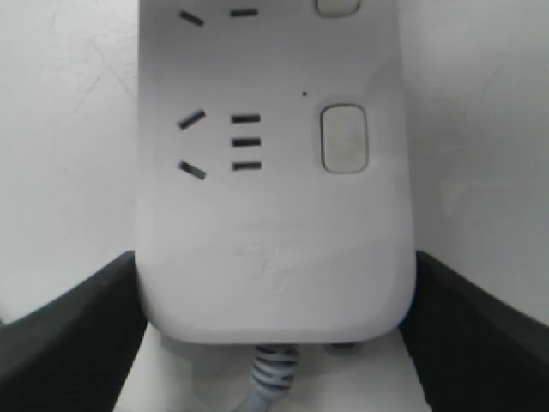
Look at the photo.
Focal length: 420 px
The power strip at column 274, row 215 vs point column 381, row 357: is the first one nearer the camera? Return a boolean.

false

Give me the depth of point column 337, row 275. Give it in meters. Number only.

0.102

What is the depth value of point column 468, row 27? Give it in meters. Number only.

0.161

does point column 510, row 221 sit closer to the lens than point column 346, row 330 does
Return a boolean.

false

